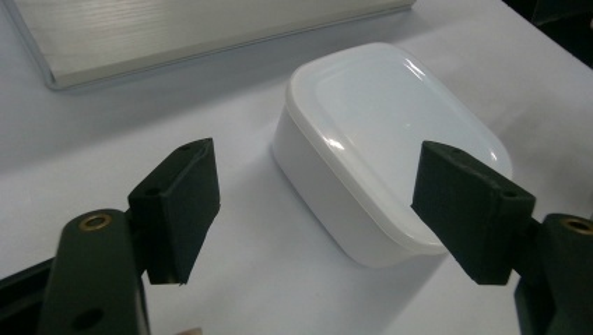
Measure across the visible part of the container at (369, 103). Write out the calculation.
True size ≈ 12.1 cm
Edge pixels: (316, 214), (444, 87)
Size in pixels = sqrt((444 - 316)^2 + (214 - 87)^2) = 180 px
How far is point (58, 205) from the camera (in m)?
0.157
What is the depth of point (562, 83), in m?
0.427
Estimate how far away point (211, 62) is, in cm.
24.2
